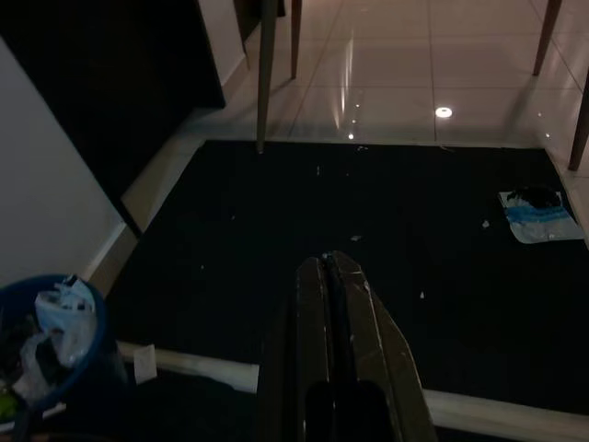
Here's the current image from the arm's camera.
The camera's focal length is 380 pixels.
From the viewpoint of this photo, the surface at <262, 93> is 1.283 metres away.
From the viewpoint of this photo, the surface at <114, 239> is 1.058 metres away.
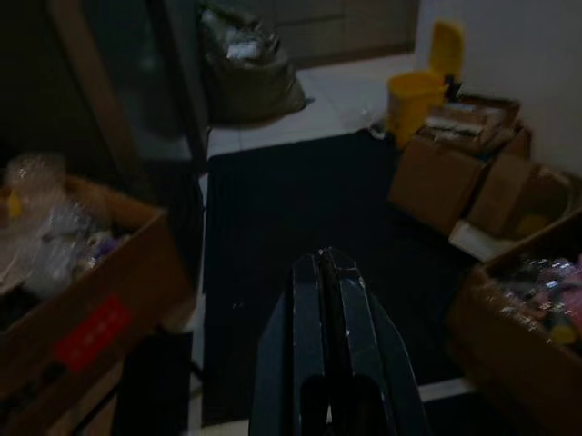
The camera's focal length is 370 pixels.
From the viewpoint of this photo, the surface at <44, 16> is 0.630 metres away.
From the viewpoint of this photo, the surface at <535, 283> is 0.603 metres away.
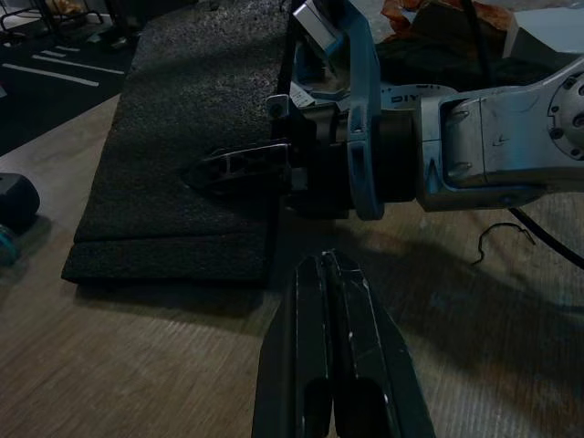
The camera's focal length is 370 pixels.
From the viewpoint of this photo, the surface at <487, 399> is 0.163 metres away.
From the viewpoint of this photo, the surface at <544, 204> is 0.248 metres away.
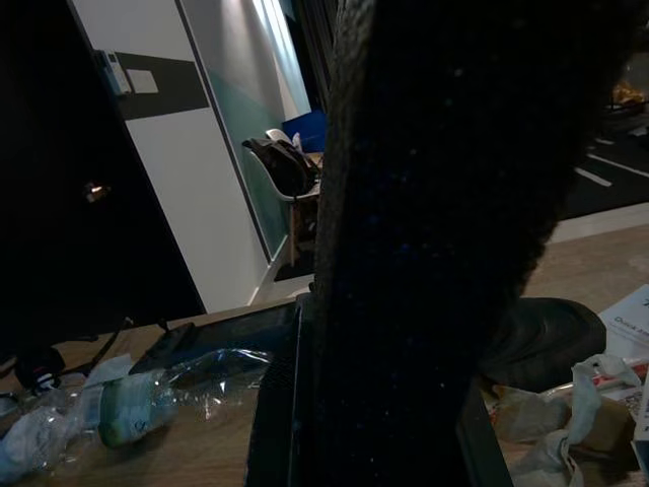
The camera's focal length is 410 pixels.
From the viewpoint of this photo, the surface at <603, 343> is 0.277 metres away.
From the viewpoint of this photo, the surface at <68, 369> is 0.459 metres away.
